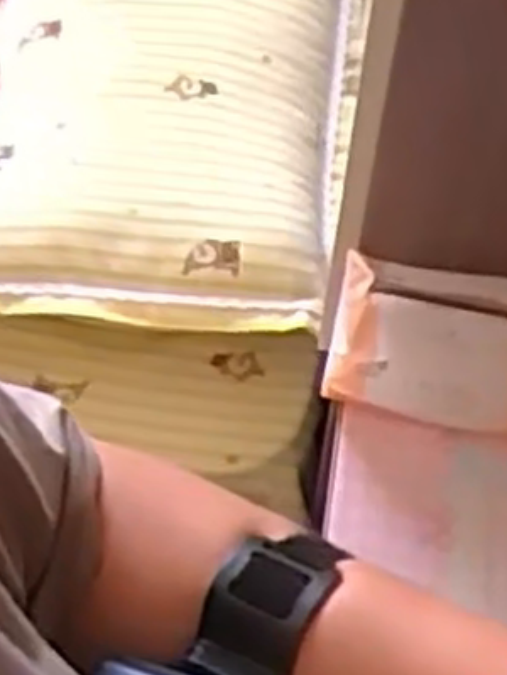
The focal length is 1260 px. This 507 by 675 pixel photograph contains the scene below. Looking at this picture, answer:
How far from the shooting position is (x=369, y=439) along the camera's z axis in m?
0.89

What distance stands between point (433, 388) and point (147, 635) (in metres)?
0.46

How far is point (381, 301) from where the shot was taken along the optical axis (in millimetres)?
835

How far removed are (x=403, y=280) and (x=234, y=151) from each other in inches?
15.55

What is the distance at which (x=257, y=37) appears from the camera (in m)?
1.29

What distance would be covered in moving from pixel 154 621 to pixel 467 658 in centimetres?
10.5

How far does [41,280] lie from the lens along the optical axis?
1.16 meters

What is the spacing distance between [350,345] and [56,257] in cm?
40.0

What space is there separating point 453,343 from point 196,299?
14.55 inches

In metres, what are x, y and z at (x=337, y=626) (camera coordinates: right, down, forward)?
(0.026, 0.092, 0.410)

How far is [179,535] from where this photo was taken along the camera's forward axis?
1.455 ft

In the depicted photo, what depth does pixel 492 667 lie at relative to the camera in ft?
1.28

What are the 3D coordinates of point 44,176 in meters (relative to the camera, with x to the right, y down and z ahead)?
(-0.200, -0.155, 1.197)

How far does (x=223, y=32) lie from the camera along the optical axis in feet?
4.21

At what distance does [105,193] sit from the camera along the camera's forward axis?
1165 mm

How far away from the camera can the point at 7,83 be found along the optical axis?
131.4 centimetres

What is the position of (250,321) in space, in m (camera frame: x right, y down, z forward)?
(-0.003, -0.015, 1.154)

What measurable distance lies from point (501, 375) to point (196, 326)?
1.283ft
